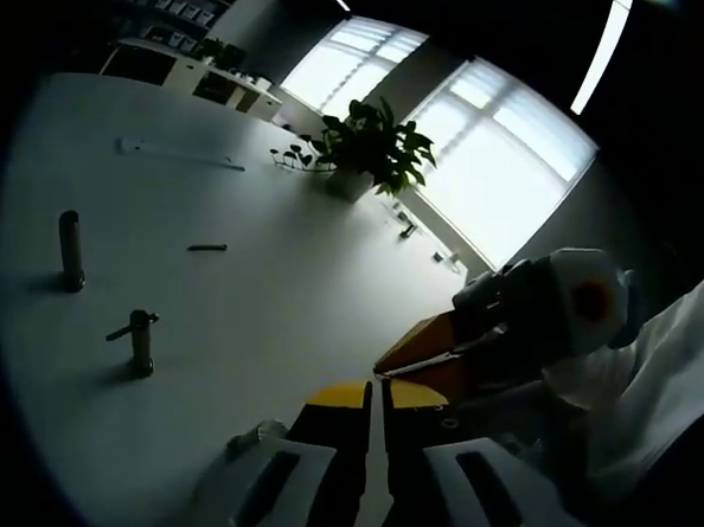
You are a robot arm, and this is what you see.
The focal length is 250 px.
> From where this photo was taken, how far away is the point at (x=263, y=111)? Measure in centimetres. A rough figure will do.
258 centimetres
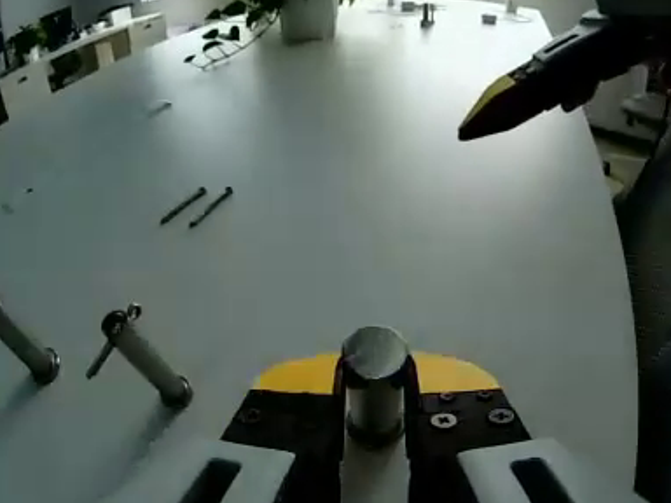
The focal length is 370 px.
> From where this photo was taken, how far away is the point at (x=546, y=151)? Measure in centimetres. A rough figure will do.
31 centimetres
